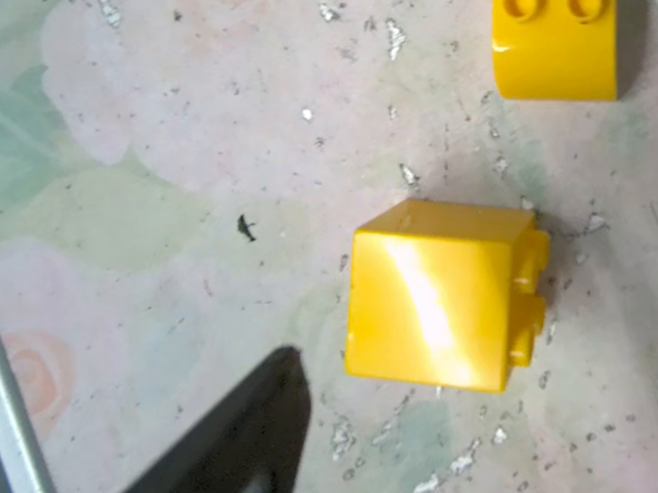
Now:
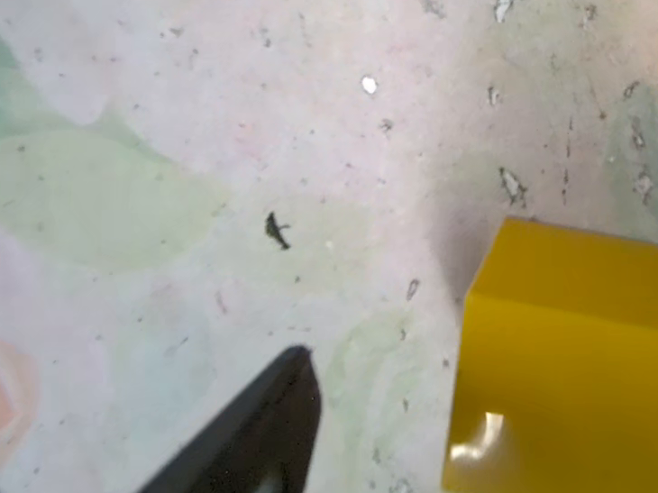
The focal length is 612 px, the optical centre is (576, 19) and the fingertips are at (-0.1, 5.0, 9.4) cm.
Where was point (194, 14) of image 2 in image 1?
[187, 77]
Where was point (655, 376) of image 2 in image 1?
[480, 274]
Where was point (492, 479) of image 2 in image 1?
[375, 360]
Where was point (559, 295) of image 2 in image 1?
[419, 229]
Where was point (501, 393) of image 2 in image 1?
[376, 296]
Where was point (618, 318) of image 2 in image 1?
[454, 236]
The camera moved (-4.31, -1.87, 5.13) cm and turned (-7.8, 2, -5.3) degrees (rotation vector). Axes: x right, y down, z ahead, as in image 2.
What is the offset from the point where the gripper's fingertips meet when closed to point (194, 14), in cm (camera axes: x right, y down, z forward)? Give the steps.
Match in image 1: (187, 77)
Lens distortion: small, but non-square pixels can throw off triangulation
Estimated depth ≈ 12.7 cm
Right of the camera = (x - centre x) * depth / focal length = (194 - 576) * 12.7 / 612 = -7.9 cm
Down from the camera = (y - centre y) * depth / focal length = (14 - 19) * 12.7 / 612 = -0.1 cm
From the fingertips = (right, down, depth) - fingertips = (-7.9, -0.1, 12.7) - (-0.1, 5.0, 9.4) = (-7.8, -5.1, 3.3) cm
Is that point where the fingertips would close? no
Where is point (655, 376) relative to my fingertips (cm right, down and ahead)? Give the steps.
Match in image 1: (480, 274)
Lens distortion: small
Corrected for the turn = (480, 274) rotated by (7.8, -2, 5.3) degrees = (444, 172)
Disparity in x = 444 - 655 = -211 px
Pixels from centre = 444 - 576 = -132 px
Depth = (focal length * move right - pixels from centre * move ahead) / disparity = (612 * (-4.31) - (-132) * 5.13) / (-211) = (-2637.72 - (-677.16)) / (-211) = -1960.56 / (-211) = 9.3 cm
Right of the camera ≈ 1.2 cm
Down from the camera ≈ 5.1 cm
From the fingertips = (right, down, depth) - fingertips = (1.2, 5.1, 9.3) - (-0.1, 5.0, 9.4) = (1.3, 0.1, -0.1) cm
Is that point where the fingertips would close? yes
